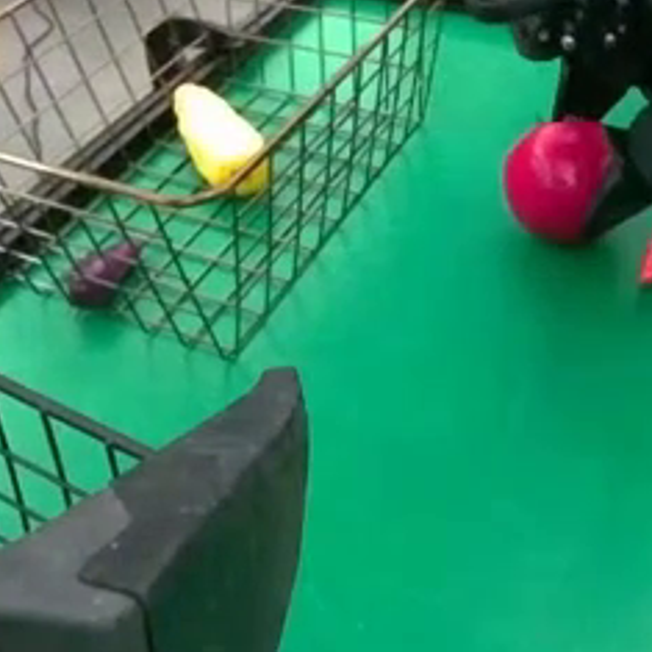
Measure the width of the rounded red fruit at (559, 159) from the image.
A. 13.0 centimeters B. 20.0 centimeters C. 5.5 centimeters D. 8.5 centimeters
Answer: C.
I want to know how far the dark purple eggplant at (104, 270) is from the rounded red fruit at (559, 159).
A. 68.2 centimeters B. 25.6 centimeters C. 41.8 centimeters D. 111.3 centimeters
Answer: B.
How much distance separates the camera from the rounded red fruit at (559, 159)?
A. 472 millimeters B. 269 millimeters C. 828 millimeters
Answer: A.
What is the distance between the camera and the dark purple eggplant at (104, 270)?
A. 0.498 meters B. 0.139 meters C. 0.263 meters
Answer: A.
